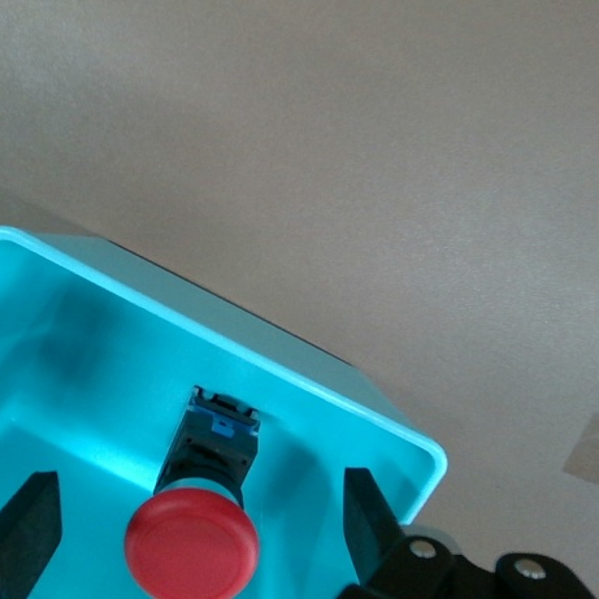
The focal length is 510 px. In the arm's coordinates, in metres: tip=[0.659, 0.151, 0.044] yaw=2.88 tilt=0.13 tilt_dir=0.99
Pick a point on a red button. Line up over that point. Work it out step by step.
Red button: pixel (192, 547)
Going straight down, the gripper lands at: (203, 483)
Gap right in the picture ≈ 0.000 m
Gap up in the picture ≈ -0.004 m
Picture right, in the arm's axes = (cos(yaw), sin(yaw)) = (cos(2.88), sin(2.88)) = (-0.966, 0.259)
Picture up, in the arm's axes = (-sin(yaw), cos(yaw)) = (-0.259, -0.966)
Move = gap right · picture right + gap up · picture up = 0.000 · (-0.966, 0.259) + (-0.004) · (-0.259, -0.966) = (0.001, 0.004) m
Target = tip + move = (0.659, 0.151) + (0.001, 0.004) = (0.660, 0.155) m
Length of the move = √(0.001² + 0.004²) = 0.004 m
Already lined up (within 0.02 m)? 0.004 < 0.02, so yes
